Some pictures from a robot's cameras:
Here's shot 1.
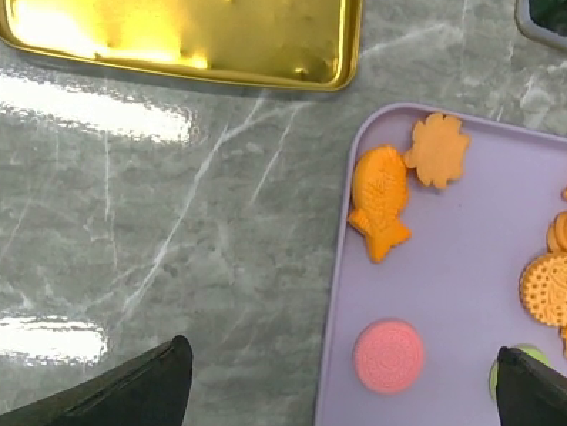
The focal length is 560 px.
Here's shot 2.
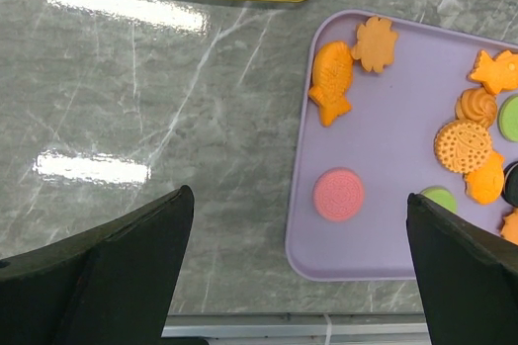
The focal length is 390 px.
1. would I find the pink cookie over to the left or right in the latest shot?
Right
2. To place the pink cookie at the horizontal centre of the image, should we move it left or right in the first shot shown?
Left
